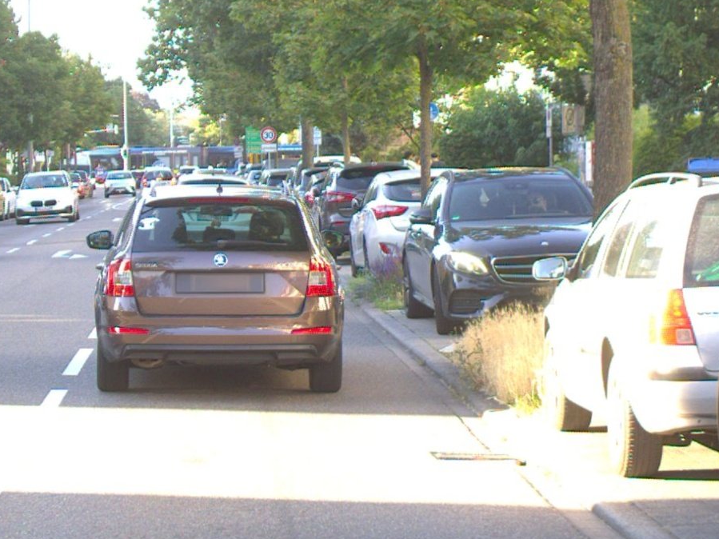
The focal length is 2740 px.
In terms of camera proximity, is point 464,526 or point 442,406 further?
point 442,406

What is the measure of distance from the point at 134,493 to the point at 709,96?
99.8ft

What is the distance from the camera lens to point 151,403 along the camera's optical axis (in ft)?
61.4

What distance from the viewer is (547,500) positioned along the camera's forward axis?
13.3m

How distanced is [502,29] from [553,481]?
734 inches

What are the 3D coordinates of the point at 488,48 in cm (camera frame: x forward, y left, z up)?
(3323, -156, 267)

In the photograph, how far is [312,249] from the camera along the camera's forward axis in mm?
18073

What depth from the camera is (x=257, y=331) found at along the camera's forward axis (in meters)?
18.0

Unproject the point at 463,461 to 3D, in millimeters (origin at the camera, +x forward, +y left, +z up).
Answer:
(15254, -573, -1058)

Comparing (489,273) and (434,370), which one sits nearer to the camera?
(434,370)

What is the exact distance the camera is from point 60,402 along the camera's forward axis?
732 inches

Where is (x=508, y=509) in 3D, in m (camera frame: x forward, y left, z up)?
(12.81, -0.69, -1.10)

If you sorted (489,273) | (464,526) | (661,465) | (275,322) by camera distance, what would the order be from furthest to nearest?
(489,273)
(275,322)
(661,465)
(464,526)

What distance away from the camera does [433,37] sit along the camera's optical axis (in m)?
31.9

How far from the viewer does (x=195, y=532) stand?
1183cm

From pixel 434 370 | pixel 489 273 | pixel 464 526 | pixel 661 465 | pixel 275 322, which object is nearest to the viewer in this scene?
pixel 464 526

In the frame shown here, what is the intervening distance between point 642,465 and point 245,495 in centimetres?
193

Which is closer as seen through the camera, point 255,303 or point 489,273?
point 255,303

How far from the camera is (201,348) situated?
58.9ft

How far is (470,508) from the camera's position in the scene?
12.9m

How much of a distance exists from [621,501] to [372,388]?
7.30m

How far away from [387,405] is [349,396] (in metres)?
0.27

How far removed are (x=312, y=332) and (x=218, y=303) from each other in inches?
25.3
